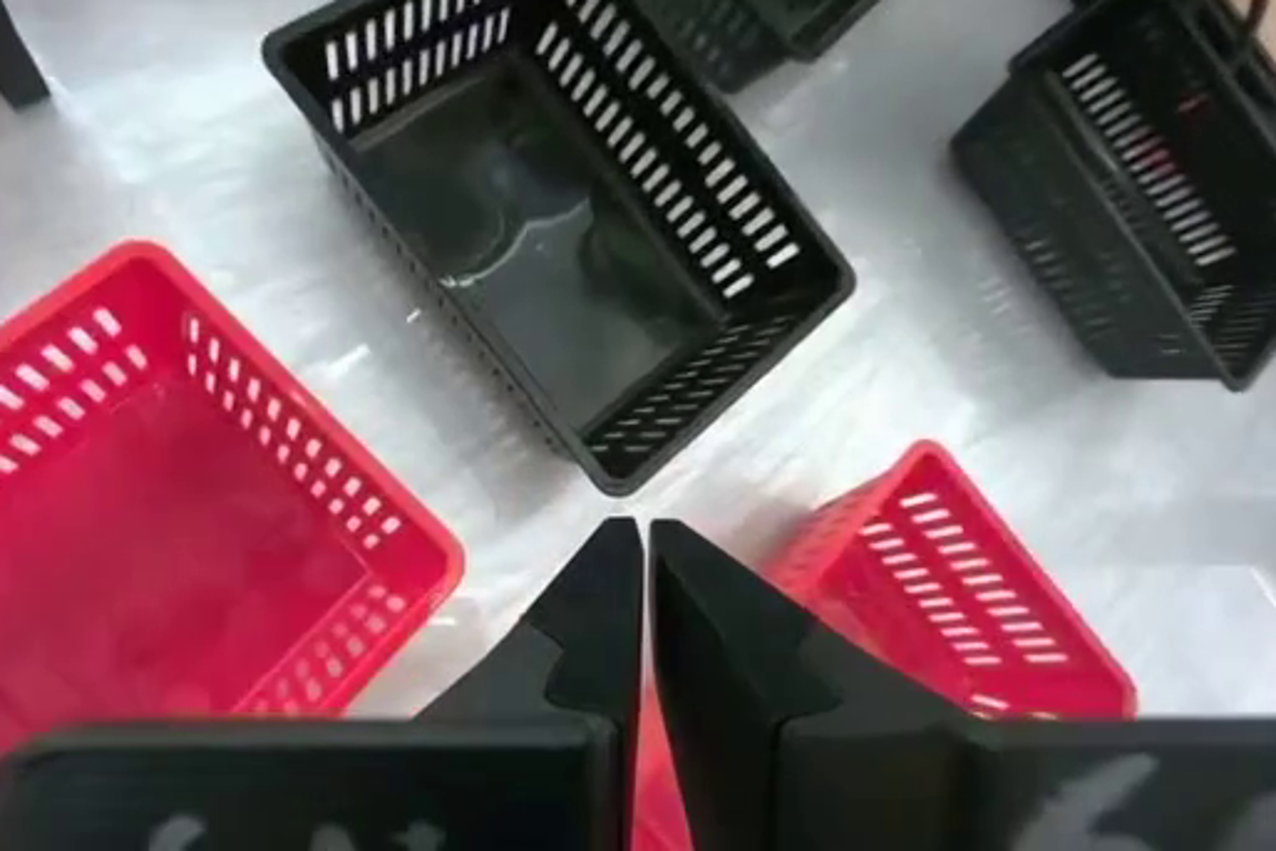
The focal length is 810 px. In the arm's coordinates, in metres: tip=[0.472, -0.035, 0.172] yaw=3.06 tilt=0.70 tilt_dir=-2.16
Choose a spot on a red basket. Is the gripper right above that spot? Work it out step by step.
Red basket: at (100, 539)
Spot straight below the gripper: (416, 588)
Gap right in the picture ≈ -0.089 m
Gap up in the picture ≈ 0.012 m
Picture right, in the arm's axes = (cos(yaw), sin(yaw)) = (cos(3.06), sin(3.06)) = (-0.997, 0.082)
Picture up, in the arm's axes = (-sin(yaw), cos(yaw)) = (-0.082, -0.997)
Move = gap right · picture right + gap up · picture up = -0.089 · (-0.997, 0.082) + 0.012 · (-0.082, -0.997) = (0.088, -0.019) m
New position = tip + move = (0.472, -0.035) + (0.088, -0.019) = (0.560, -0.054) m
Length of the move = √(0.088² + (-0.019)²) = 0.090 m
Lined up (within 0.02 m)? 0.090 ≥ 0.02, so no
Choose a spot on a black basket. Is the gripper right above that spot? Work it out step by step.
Black basket: at (1120, 157)
Spot straight below the gripper: (416, 588)
Gap right in the picture ≈ 0.319 m
Gap up in the picture ≈ 0.203 m
Picture right, in the arm's axes = (cos(yaw), sin(yaw)) = (cos(3.06), sin(3.06)) = (-0.997, 0.082)
Picture up, in the arm's axes = (-sin(yaw), cos(yaw)) = (-0.082, -0.997)
Move = gap right · picture right + gap up · picture up = 0.319 · (-0.997, 0.082) + 0.203 · (-0.082, -0.997) = (-0.335, -0.176) m
New position = tip + move = (0.472, -0.035) + (-0.335, -0.176) = (0.137, -0.211) m
Length of the move = √((-0.335)² + (-0.176)²) = 0.378 m
Lined up (within 0.02 m)? 0.378 ≥ 0.02, so no
